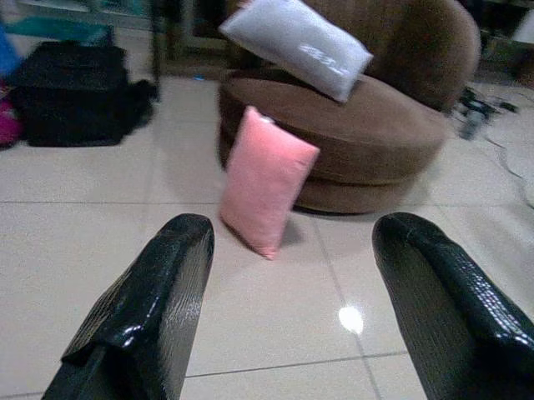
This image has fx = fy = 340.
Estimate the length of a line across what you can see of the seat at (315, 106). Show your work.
True size ≈ 78.4 cm
Endpoints: (219, 106), (451, 106)
Apparent size = 451 - 219 = 232 px
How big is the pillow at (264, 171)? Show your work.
True size ≈ 33.3 cm
Endpoints: (238, 234), (282, 130)
Apparent size = sqrt((282 - 238)^2 + (234 - 130)^2) = 113 px
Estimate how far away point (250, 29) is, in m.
0.954
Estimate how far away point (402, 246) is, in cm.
8.4
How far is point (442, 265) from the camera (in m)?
0.070
